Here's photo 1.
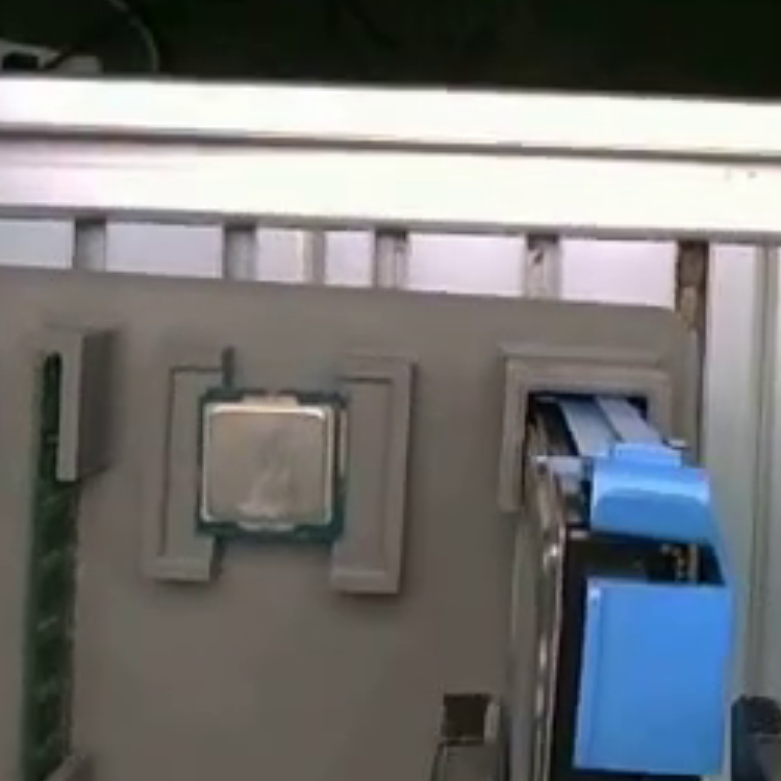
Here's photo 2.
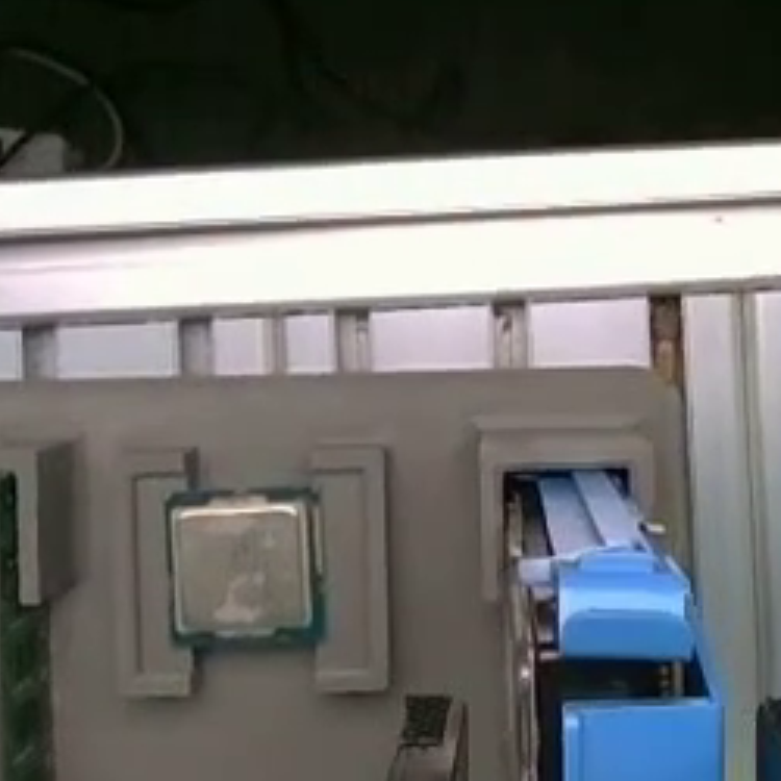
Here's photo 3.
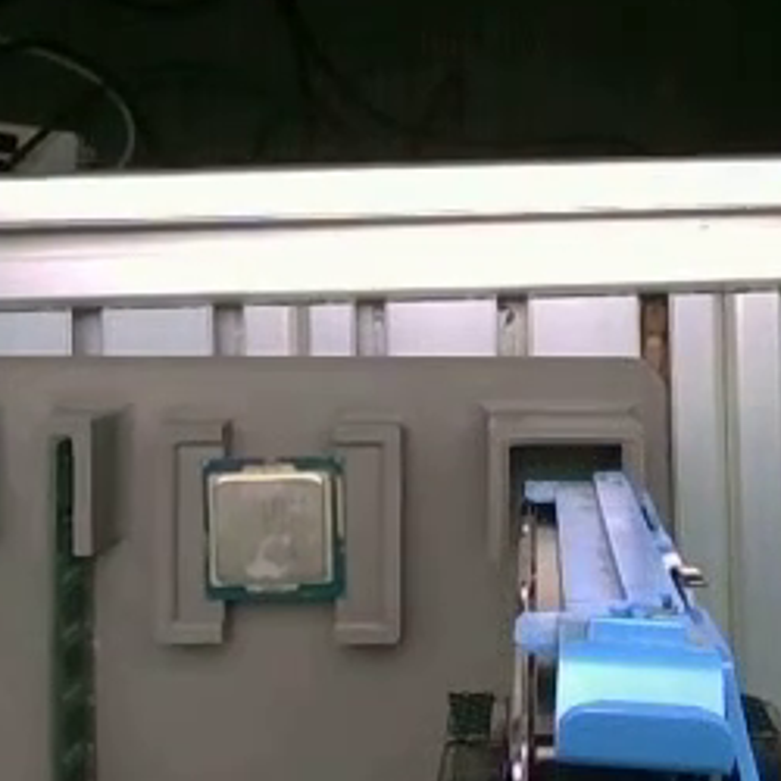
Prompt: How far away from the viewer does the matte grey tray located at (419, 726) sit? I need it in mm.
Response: 338 millimeters.

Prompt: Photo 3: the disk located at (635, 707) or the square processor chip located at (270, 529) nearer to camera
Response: The disk.

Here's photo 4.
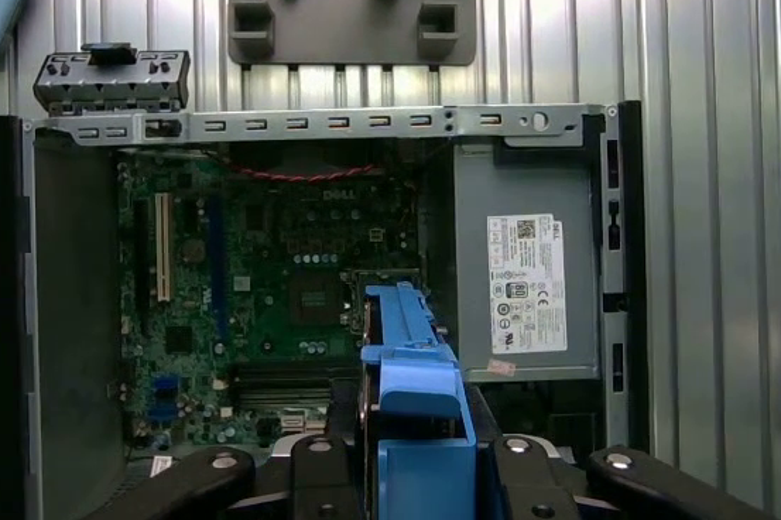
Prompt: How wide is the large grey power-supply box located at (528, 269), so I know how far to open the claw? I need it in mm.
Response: 83 millimeters.

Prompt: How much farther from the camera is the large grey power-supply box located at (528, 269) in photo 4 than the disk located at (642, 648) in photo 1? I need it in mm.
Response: 145 millimeters.

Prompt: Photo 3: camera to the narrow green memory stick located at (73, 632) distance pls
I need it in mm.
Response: 324 millimeters.

